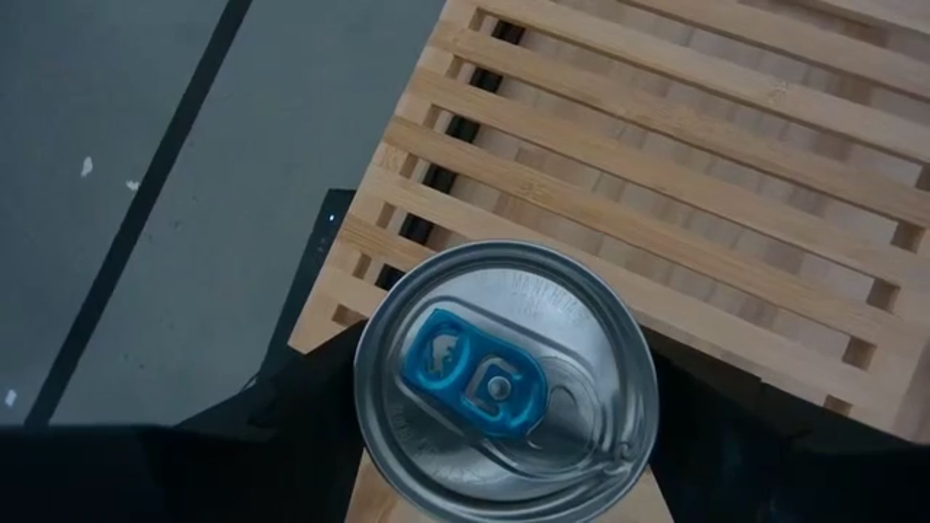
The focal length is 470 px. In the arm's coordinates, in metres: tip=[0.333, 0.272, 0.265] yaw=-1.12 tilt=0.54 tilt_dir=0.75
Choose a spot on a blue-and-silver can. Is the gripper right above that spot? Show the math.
Blue-and-silver can: at (509, 394)
Going straight down, the gripper lands at: (511, 348)
Gap right in the picture ~ 0.003 m
Gap up in the picture ~ -0.007 m
Picture right, in the arm's axes = (cos(yaw), sin(yaw)) = (cos(-1.12), sin(-1.12)) = (0.436, -0.900)
Picture up, in the arm's axes = (-sin(yaw), cos(yaw)) = (0.900, 0.436)
Move = gap right * picture right + gap up * picture up = 0.003 * (0.436, -0.900) + (-0.007) * (0.900, 0.436) = (-0.005, -0.006) m
Goal = tip + move = (0.333, 0.272) + (-0.005, -0.006) = (0.328, 0.266) m
Length of the move = sqrt((-0.005)**2 + (-0.006)**2) = 0.008 m
Lined up (within 0.02 m)? 0.008 < 0.02, so yes
